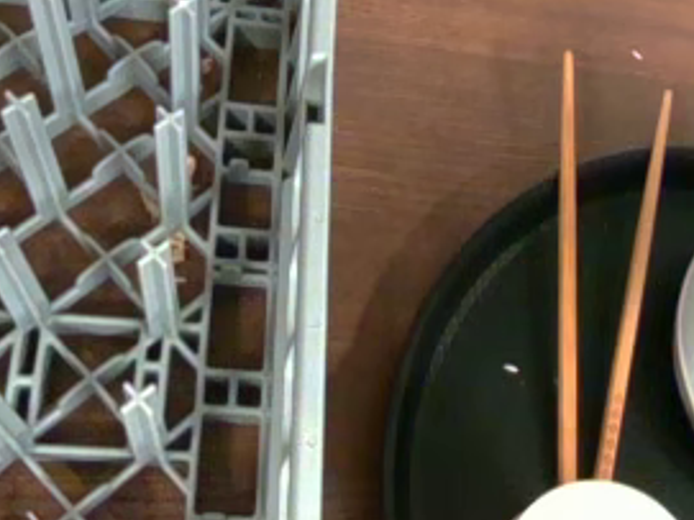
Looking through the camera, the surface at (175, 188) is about 14 in away.
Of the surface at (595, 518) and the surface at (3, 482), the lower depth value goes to the surface at (595, 518).
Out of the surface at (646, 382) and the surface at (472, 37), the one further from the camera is the surface at (472, 37).
